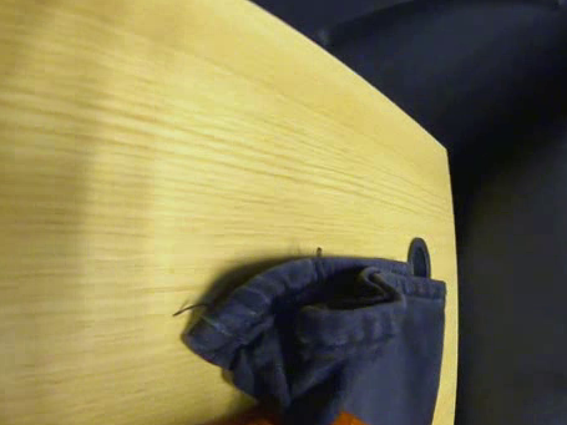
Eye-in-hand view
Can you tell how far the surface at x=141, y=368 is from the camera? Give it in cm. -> The camera is 11.4 cm from the surface at x=141, y=368.
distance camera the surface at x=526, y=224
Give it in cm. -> Estimated at 39.7 cm.
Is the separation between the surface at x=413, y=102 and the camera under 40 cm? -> no
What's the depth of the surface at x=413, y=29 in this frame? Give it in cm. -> It's about 48.8 cm away.
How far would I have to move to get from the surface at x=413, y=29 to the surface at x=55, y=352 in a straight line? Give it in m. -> It's about 0.575 m.
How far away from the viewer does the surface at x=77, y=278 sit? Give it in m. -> Maybe 0.105 m.
